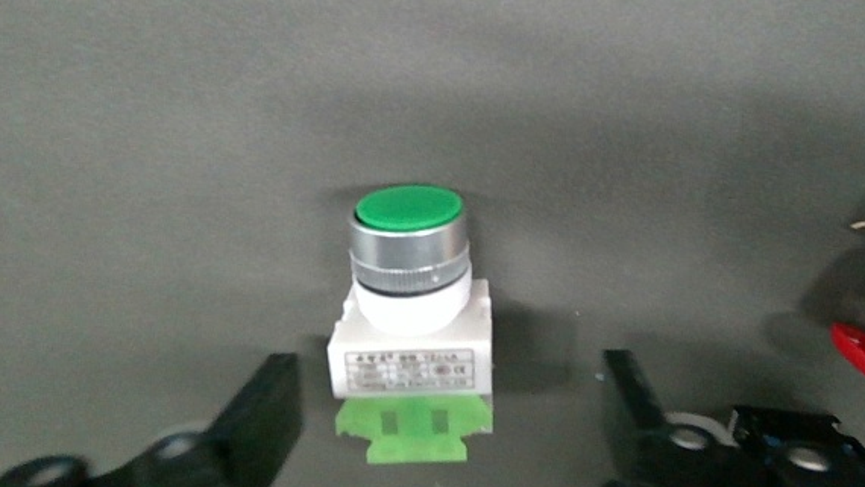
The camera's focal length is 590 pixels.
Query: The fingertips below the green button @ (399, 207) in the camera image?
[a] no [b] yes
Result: b
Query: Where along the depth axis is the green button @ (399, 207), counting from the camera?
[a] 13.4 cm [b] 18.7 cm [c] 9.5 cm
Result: a
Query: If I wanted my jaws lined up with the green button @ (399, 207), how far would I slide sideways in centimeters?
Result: 1.0 cm to the left
